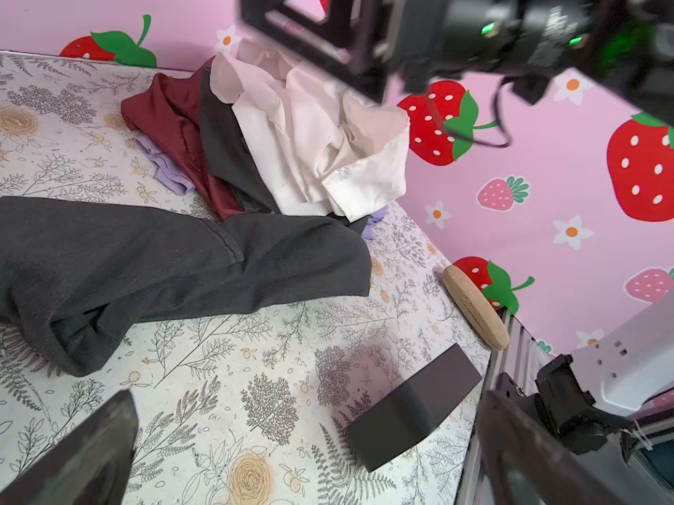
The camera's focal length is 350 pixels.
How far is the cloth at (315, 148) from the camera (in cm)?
42.5
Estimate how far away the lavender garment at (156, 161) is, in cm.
45.9
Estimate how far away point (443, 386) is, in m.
0.337
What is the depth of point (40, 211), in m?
0.295
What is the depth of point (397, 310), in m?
0.544
